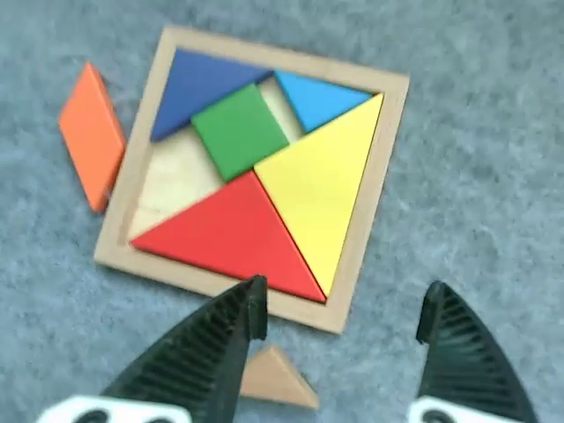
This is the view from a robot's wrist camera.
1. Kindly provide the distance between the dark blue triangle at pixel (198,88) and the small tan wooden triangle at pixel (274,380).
0.137 m.
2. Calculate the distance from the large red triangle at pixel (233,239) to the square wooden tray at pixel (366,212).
0.061 m.
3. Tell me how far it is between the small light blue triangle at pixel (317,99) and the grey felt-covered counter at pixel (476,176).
0.081 m.
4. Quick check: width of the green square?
0.034 m.
